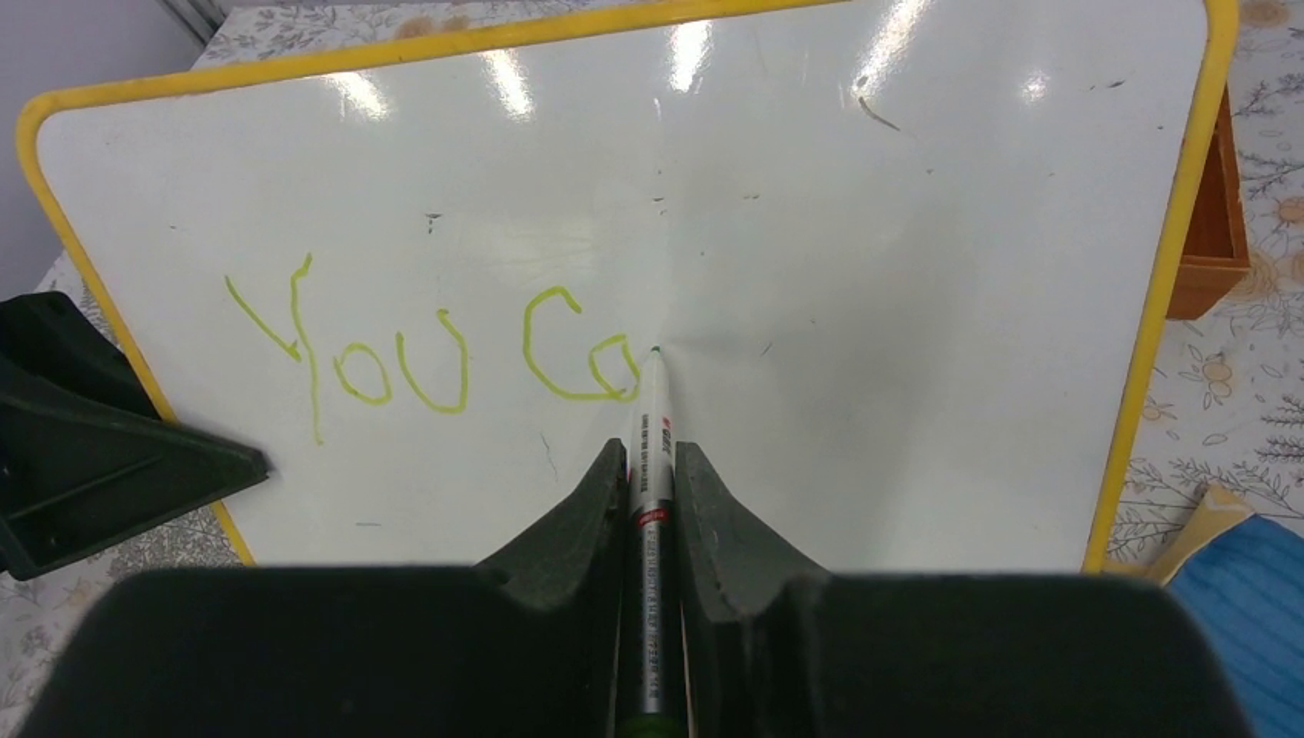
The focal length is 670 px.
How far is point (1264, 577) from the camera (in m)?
0.28
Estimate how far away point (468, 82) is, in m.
0.18
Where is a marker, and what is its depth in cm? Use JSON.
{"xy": [649, 649], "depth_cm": 9.1}
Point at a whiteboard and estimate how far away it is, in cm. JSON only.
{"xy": [831, 196], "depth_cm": 18.6}
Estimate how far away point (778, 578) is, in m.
0.07
